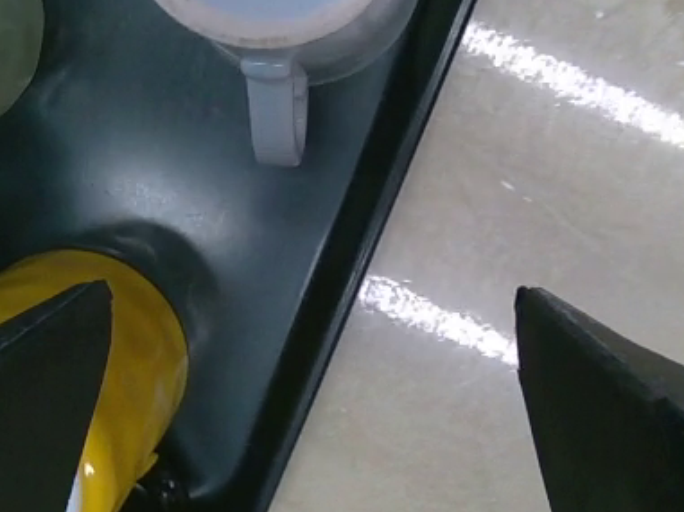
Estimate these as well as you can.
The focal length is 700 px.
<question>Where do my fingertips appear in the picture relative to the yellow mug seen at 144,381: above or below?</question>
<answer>In the picture, the fingertips are above the yellow mug seen at 144,381.</answer>
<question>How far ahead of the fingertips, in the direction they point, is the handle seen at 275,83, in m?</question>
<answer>About 0.070m along the axis.</answer>
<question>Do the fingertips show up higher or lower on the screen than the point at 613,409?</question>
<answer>In the image, the fingertips appear higher than the point at 613,409.</answer>
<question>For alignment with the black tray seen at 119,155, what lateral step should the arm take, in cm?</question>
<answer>Around 7.7cm to the left.</answer>
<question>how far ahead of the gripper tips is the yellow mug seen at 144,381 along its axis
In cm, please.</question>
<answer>Approximately 2.7cm.</answer>
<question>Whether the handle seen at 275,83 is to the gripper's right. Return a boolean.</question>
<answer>False</answer>
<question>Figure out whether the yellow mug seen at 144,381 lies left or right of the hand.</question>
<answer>From what I can see, left.</answer>
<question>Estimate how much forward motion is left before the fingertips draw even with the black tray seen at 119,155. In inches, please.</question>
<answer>4.1in more.</answer>
